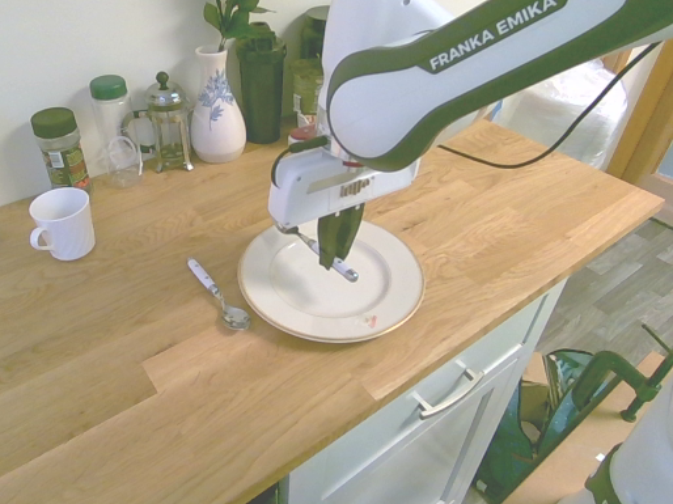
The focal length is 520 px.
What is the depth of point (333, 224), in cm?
62.0
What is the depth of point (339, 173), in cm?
57.1
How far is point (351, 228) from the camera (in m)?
0.64
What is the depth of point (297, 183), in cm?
54.2
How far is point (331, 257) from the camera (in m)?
0.66
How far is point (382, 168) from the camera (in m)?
0.41
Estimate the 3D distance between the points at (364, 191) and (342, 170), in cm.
5.4
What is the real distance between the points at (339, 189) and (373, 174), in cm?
4.9
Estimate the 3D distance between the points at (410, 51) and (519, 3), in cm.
7.3
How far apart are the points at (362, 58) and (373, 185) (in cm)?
23.8
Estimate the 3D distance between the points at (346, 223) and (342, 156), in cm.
12.0
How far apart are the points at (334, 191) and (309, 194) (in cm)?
3.5
